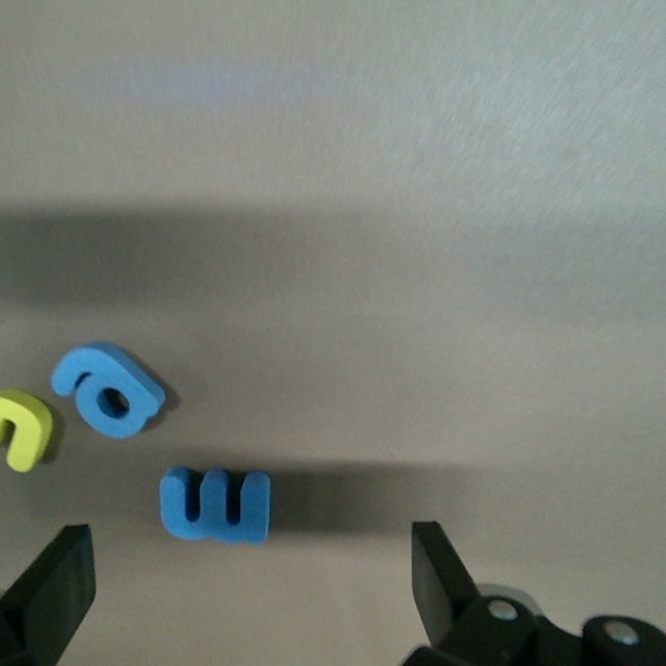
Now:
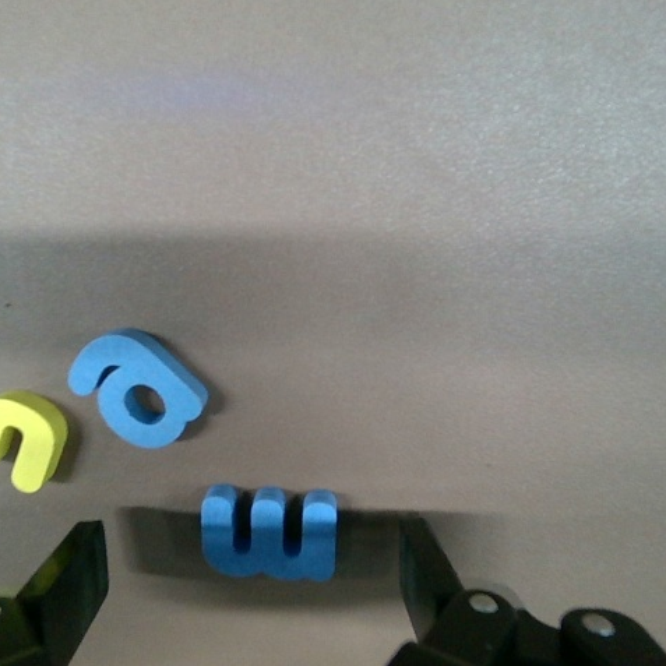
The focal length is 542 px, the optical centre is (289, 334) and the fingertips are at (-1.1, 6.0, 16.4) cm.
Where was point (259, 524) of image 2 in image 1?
[206, 498]
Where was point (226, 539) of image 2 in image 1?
[180, 510]
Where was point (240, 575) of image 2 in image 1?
[192, 539]
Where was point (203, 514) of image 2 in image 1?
[161, 490]
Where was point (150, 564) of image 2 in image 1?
[120, 528]
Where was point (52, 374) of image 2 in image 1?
[40, 369]
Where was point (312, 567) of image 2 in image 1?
[250, 533]
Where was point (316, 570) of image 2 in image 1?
[253, 535]
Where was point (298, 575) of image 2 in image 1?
[238, 540]
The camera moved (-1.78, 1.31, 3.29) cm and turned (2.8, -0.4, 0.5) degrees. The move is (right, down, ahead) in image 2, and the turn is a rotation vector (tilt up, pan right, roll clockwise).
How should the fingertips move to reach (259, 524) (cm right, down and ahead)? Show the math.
Same point in image 1: (206, 498)
Lens distortion: small
Corrected for the turn = (206, 498) rotated by (-2.8, 0.4, -0.5) degrees = (210, 528)
Shift in x = 210 - 259 = -49 px
Pixels from centre = 210 - 289 = -79 px
Depth = (focal length × move right - pixels from centre × move ahead) / shift = (542 × (-1.78) - (-79) × 3.29) / (-49) = (-964.76 - (-259.91)) / (-49) = -704.85 / (-49) = 14.4 cm
Right of the camera = (x - centre x) × depth / focal length = (259 - 289) × 14.4 / 542 = -0.8 cm
Down from the camera = (y - centre y) × depth / focal length = (524 - 334) × 14.4 / 542 = 5.0 cm
From the fingertips = (right, down, depth) - fingertips = (-0.8, 5.0, 14.4) - (-1.1, 6.0, 16.4) = (0.3, -1.0, -2.0) cm
Between the fingers? maybe
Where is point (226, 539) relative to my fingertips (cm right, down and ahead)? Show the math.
Same point in image 1: (180, 510)
Lens distortion: small
Corrected for the turn = (180, 510) rotated by (-2.8, 0.4, -0.5) degrees = (184, 540)
Shift in x = 184 - 226 = -42 px
Pixels from centre = 184 - 289 = -105 px
Depth = (focal length × move right - pixels from centre × move ahead) / shift = (542 × (-1.78) - (-105) × 3.29) / (-42) = (-964.76 - (-345.45)) / (-42) = -619.31 / (-42) = 14.7 cm
Right of the camera = (x - centre x) × depth / focal length = (226 - 289) × 14.7 / 542 = -1.7 cm
Down from the camera = (y - centre y) × depth / focal length = (539 - 334) × 14.7 / 542 = 5.6 cm
From the fingertips = (right, down, depth) - fingertips = (-1.7, 5.6, 14.7) - (-1.1, 6.0, 16.4) = (-0.6, -0.4, -1.7) cm
Between the fingers? yes
